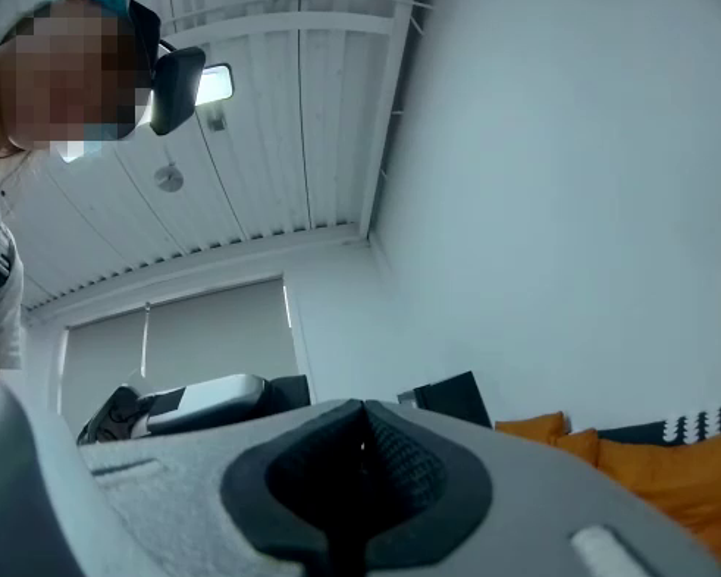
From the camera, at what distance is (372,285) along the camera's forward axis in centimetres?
244.2

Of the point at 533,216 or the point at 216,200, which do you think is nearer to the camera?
the point at 533,216

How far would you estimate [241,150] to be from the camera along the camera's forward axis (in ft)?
5.163

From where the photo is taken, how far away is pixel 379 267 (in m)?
2.536

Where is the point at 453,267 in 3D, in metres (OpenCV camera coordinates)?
(0.609, -0.137, 1.394)

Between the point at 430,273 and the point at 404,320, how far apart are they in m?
0.724

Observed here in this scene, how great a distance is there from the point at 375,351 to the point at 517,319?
53.67 inches

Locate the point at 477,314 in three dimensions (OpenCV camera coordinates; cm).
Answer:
(70.1, 15.7, 122.7)

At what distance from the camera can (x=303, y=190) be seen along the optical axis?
2.135 m

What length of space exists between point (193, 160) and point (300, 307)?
5.548 feet

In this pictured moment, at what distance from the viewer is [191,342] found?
2.147m

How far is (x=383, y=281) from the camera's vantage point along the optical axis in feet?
8.094

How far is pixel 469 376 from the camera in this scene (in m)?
1.318

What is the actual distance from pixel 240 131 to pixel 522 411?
268.1 cm

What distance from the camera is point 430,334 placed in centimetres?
179.9

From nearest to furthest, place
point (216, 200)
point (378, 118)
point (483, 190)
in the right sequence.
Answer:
1. point (483, 190)
2. point (378, 118)
3. point (216, 200)

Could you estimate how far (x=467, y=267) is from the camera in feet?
4.124

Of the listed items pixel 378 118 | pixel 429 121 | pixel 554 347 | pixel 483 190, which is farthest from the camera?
pixel 378 118

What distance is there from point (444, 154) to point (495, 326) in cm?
108.4

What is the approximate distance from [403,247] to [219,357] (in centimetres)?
223.0

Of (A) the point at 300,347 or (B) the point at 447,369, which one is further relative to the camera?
(A) the point at 300,347

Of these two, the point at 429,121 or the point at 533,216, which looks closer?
the point at 533,216

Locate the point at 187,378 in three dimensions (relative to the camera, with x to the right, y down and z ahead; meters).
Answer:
(-1.890, 0.970, 1.969)
